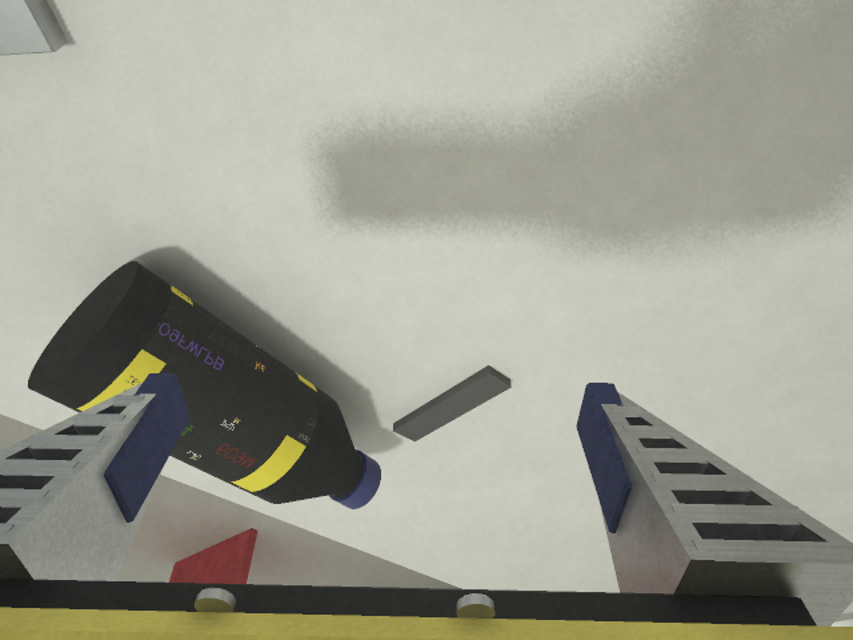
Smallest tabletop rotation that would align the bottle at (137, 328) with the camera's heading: 34°
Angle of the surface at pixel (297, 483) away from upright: 65°
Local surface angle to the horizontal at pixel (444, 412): 0°
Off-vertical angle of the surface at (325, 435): 15°
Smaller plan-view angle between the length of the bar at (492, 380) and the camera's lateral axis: 46°
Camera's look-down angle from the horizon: 44°
